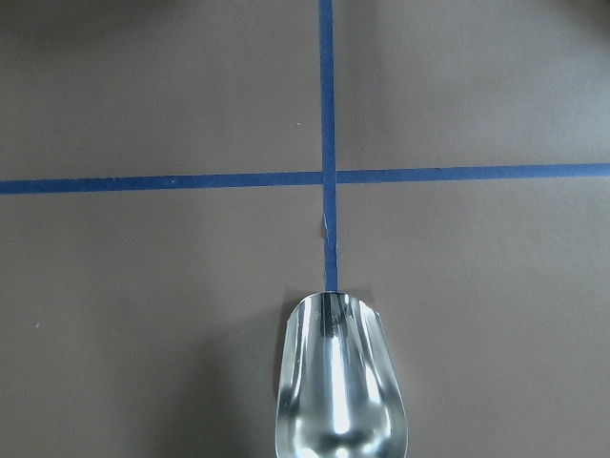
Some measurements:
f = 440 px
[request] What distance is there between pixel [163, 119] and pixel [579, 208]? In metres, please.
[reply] Straight line: 0.336 m.
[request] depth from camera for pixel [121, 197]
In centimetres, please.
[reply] Looks like 33.2 cm.
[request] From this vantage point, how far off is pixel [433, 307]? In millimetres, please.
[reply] 355 mm.
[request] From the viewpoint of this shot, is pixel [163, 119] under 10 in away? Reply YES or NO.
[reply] NO.
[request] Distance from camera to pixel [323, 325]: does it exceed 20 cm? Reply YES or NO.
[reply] YES.
